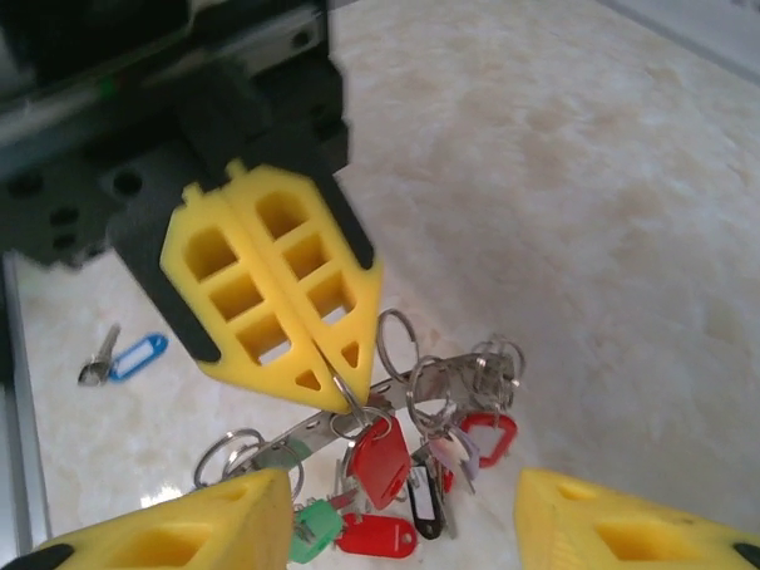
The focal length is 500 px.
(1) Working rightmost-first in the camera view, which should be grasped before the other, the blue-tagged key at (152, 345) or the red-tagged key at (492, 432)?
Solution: The red-tagged key.
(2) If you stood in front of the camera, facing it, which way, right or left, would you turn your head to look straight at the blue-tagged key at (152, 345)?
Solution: Right.
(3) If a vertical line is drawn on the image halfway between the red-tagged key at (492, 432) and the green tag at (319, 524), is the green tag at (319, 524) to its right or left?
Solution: Left.
